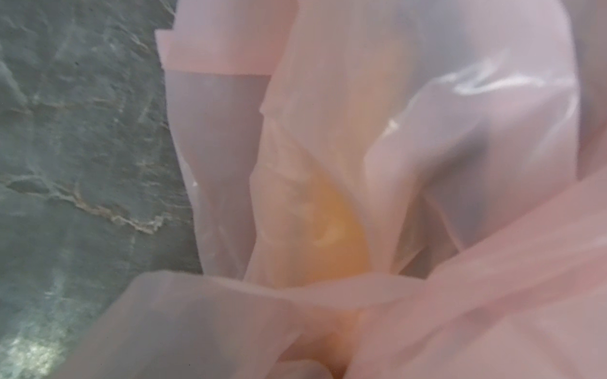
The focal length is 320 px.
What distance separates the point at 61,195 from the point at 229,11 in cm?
6.7

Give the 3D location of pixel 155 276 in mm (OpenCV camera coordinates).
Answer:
(-42, 24, 97)

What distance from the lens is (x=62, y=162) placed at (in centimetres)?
9.1

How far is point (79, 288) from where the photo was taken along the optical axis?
92mm

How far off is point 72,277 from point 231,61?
0.071m

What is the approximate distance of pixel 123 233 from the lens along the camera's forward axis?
0.095 metres

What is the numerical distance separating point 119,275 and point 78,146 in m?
0.034

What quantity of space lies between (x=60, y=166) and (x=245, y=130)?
0.048 meters

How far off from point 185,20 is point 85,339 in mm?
88

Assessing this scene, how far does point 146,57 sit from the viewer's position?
0.098 metres

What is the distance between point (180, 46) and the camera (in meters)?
0.100

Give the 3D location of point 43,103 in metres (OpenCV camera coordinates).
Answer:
(-0.065, -0.020, 0.090)

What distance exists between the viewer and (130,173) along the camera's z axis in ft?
0.315

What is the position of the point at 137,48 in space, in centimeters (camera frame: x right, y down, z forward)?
(-4.5, -3.6, 9.7)

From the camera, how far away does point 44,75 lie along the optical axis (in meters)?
0.091

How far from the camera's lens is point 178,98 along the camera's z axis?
10.0cm

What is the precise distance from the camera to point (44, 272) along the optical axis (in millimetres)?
89
